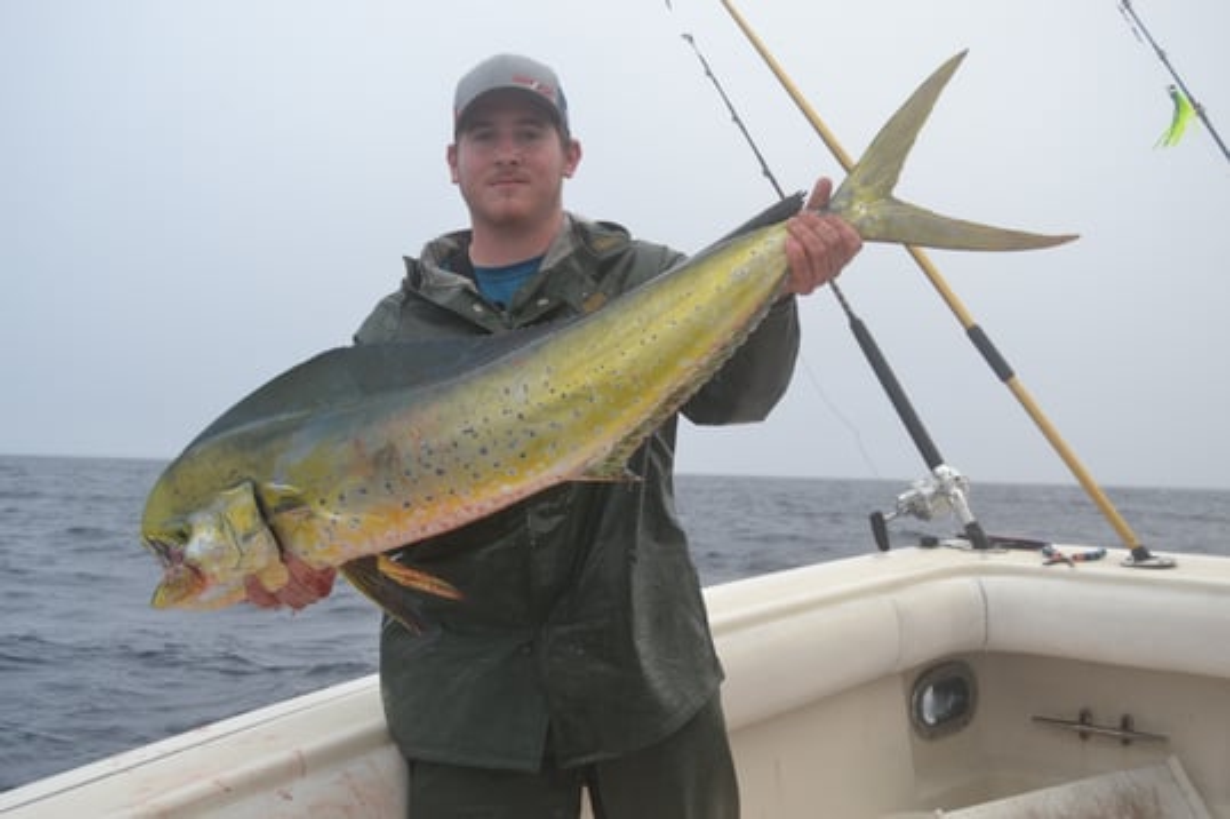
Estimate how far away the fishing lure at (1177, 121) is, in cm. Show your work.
Opposite edges: (1174, 84), (1163, 147)
Actual size ≈ 34.1 cm
Size in the image = √((1174 − 1163)² + (147 − 84)²) = 64 px
Focal length ≈ 970 px
Distance = focal length × actual size ÷ size in the image = 970 × 34.1 ÷ 64 = 516.8 cm
